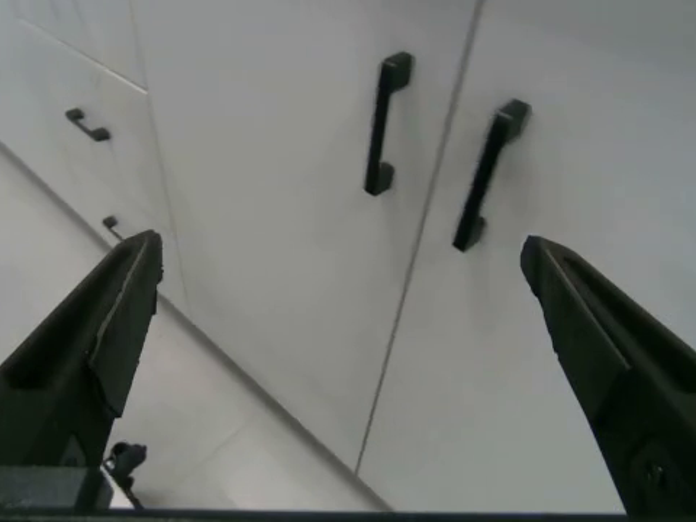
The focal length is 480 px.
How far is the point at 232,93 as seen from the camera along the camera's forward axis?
439mm

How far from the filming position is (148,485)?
2.413 feet

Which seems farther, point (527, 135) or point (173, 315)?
point (173, 315)

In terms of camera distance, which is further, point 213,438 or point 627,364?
point 213,438

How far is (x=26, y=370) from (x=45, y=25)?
0.77 metres

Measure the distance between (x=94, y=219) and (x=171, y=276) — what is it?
285 millimetres

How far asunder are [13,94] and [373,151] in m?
0.94

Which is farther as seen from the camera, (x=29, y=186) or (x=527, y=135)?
(x=29, y=186)

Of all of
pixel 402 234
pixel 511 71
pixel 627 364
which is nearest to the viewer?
pixel 627 364

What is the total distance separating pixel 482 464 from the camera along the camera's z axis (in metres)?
0.48

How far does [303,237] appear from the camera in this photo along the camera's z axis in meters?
0.47

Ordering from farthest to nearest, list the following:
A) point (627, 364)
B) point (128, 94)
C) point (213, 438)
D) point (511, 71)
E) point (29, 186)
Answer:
point (29, 186) > point (213, 438) > point (128, 94) > point (511, 71) > point (627, 364)

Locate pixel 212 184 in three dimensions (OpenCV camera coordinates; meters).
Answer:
(-0.160, -0.090, 0.546)

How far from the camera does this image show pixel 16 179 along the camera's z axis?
1.27 m

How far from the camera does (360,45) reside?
1.067ft

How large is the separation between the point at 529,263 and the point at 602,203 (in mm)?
186

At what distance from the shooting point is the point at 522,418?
410 mm

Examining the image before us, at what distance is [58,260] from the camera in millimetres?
1066

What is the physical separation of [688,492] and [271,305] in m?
0.54

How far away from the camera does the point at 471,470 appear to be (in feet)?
1.62

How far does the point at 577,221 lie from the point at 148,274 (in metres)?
0.26

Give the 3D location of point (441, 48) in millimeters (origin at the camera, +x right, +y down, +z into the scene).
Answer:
(56, -130, 292)

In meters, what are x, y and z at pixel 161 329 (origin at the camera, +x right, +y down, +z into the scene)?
(-0.384, 0.141, 0.948)
